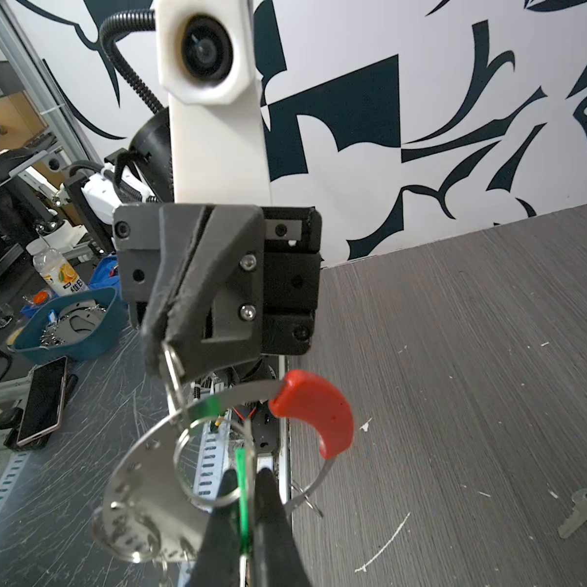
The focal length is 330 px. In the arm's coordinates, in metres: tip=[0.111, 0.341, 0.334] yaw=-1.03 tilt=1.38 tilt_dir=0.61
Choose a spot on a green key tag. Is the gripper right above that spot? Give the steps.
Green key tag: pixel (242, 488)
Going straight down, the gripper lands: below the image
Offset right in the image ≈ 0.005 m
Offset up in the image ≈ -0.008 m (measured parallel to the ground, though from here the point appears above the landing spot)
Image right, in the arm's axes = (cos(yaw), sin(yaw)) = (cos(-1.03), sin(-1.03)) = (0.515, -0.857)
Image up, in the arm's axes = (-sin(yaw), cos(yaw)) = (0.857, 0.515)
Move = offset right * image right + offset up * image up = 0.005 * (0.515, -0.857) + (-0.008) * (0.857, 0.515) = (-0.004, -0.008) m
Goal = tip + move = (0.111, 0.341) + (-0.004, -0.008) = (0.107, 0.333) m
Distance to move = sqrt((-0.004)^2 + (-0.008)^2) = 0.009 m
Lined up (within 0.02 m)? 0.009 < 0.02, so yes
